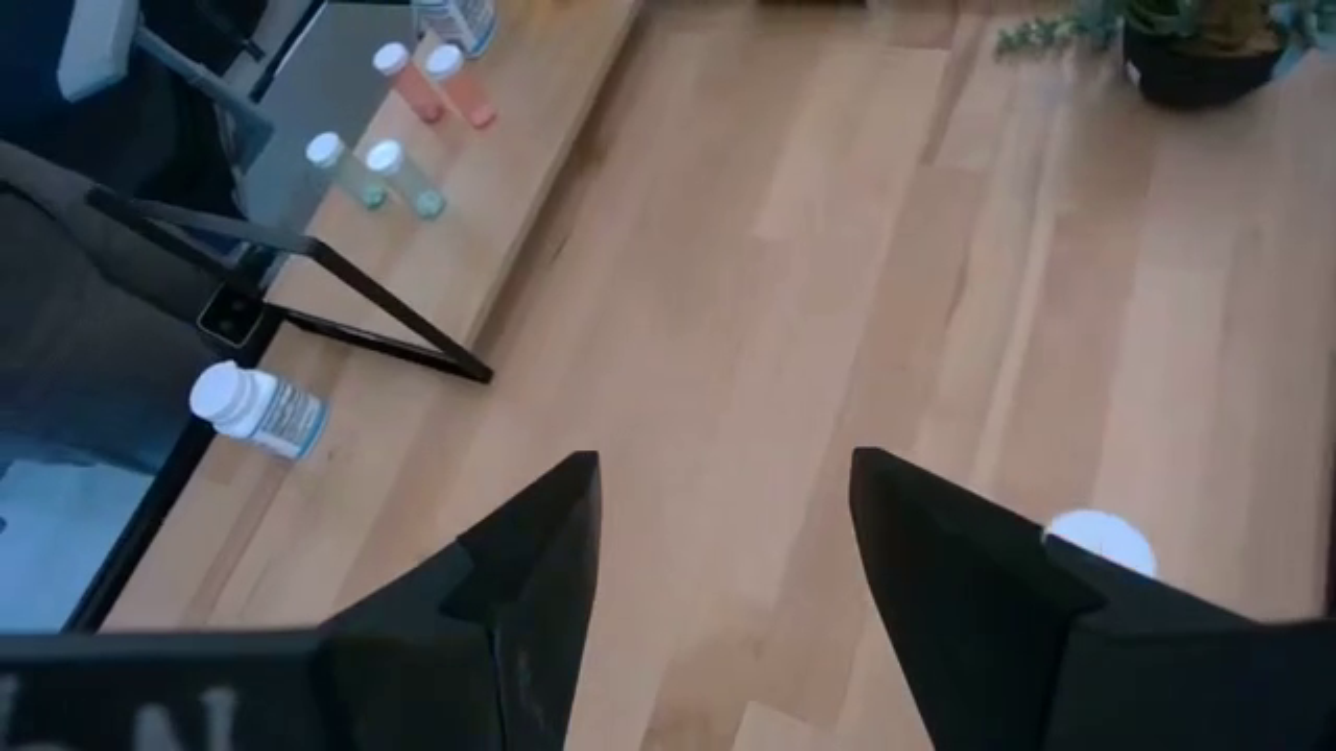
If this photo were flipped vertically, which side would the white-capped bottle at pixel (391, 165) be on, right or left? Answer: Left
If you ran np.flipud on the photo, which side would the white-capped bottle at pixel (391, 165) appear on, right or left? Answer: Left
